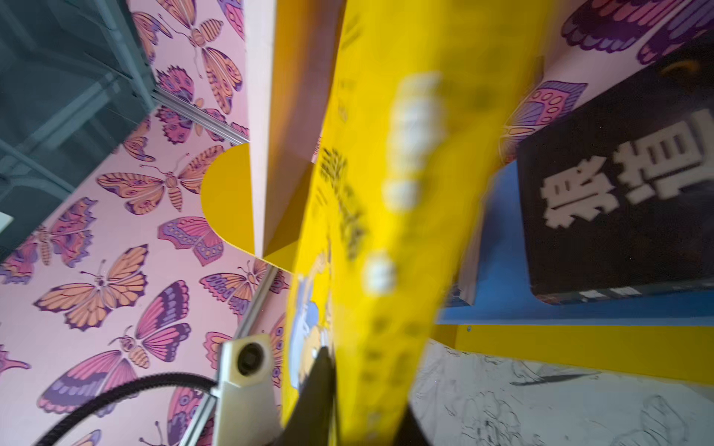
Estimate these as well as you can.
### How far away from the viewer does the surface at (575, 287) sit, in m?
In this image, the depth of the surface at (575, 287) is roughly 0.18 m.

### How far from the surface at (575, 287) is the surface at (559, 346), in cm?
Measured point to point, the surface at (559, 346) and the surface at (575, 287) are 21 cm apart.

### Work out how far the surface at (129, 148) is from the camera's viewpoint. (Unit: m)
The surface at (129, 148) appears at a camera distance of 0.74 m.

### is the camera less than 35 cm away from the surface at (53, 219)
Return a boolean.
False

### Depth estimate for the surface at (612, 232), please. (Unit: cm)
From where the picture was taken, the surface at (612, 232) is about 17 cm away.

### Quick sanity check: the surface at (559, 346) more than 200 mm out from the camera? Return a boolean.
True

